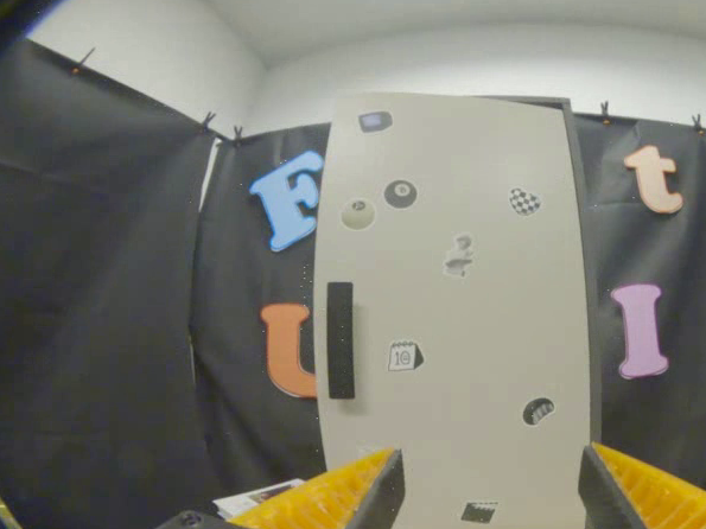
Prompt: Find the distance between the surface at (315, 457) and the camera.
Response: 106.3 cm

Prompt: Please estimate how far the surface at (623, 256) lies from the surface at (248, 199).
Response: 127.7 cm

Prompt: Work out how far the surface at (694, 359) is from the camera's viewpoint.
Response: 73.4 cm

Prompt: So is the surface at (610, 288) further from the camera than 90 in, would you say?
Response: no

